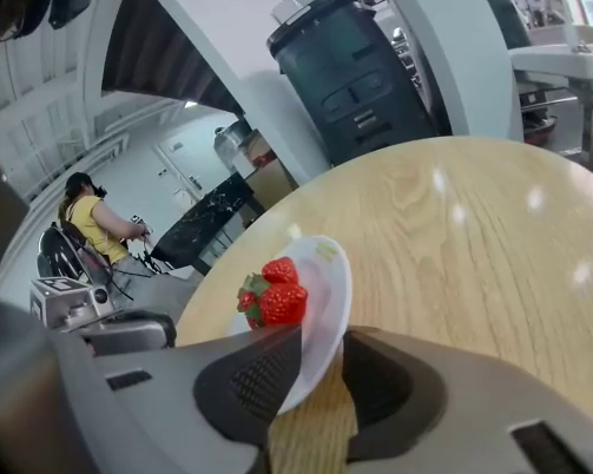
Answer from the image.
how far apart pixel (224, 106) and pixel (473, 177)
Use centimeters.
315.7 cm
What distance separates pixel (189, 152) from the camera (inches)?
124.0 in
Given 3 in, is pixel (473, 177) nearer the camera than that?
No
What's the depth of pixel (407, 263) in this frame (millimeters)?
113 mm
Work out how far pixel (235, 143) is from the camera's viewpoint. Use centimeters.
190.6 cm
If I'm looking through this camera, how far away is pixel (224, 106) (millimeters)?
2288 mm
